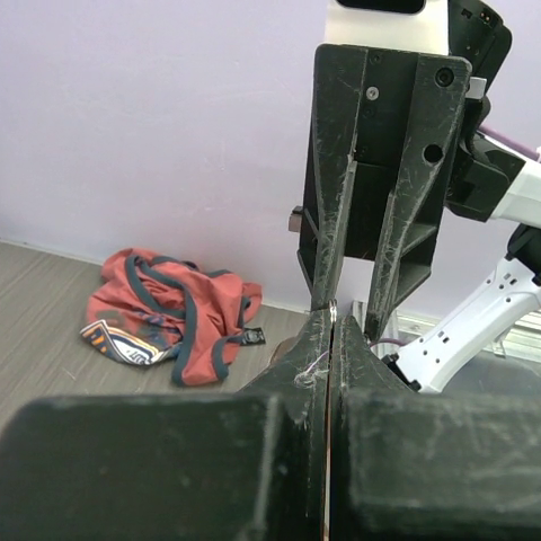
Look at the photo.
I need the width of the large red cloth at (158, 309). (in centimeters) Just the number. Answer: 23.3
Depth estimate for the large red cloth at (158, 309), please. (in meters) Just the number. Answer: 0.680
